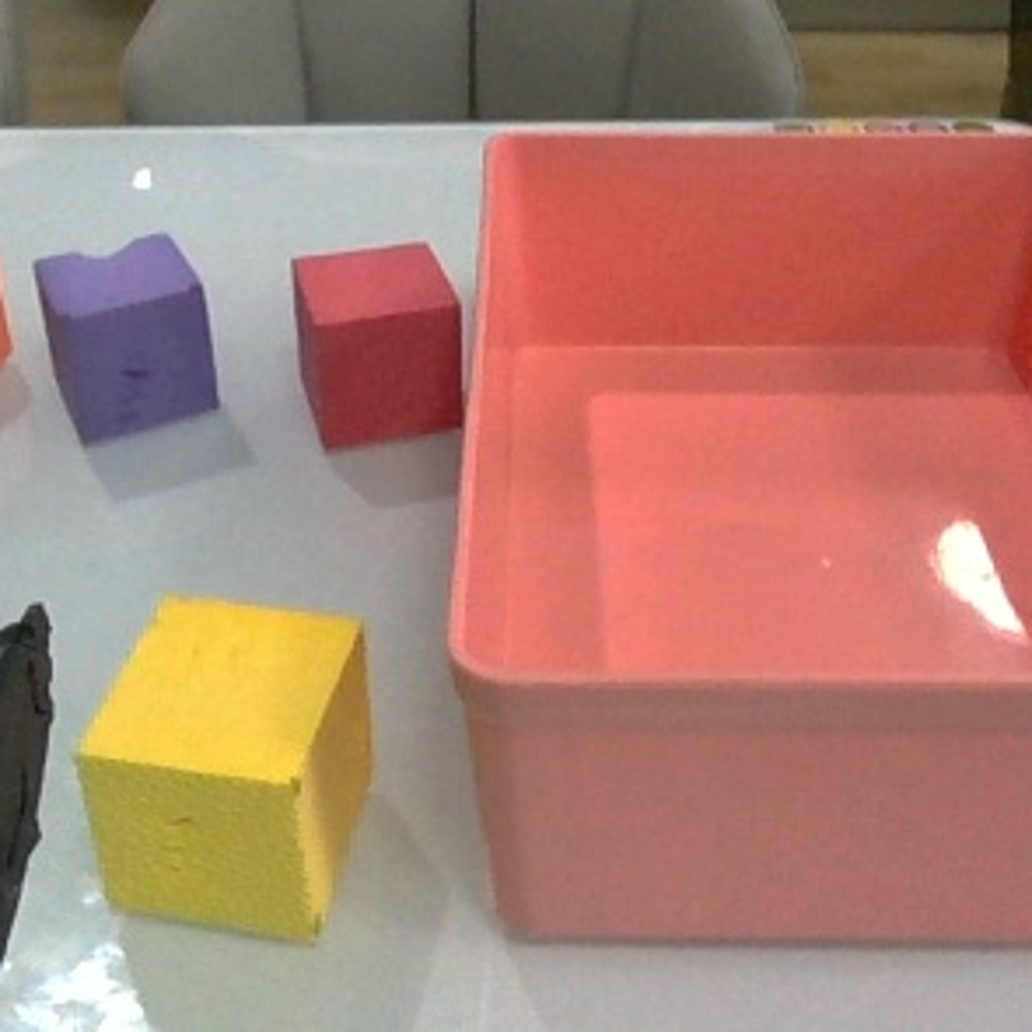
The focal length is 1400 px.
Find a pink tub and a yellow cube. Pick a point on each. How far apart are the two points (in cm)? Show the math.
Pink tub: at (876, 771), depth ≈ 32.9 cm
Yellow cube: at (225, 764), depth ≈ 34.6 cm
Difference across the image ≈ 15.7 cm
Depth difference = 34.6 - 32.9 = 1.7 cm
Distance = √(difference across the image² + depth difference²) = √(15.7² + 1.7²) = 15.8 cm
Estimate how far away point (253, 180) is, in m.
0.814
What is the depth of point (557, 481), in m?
0.556
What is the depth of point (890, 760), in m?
0.326
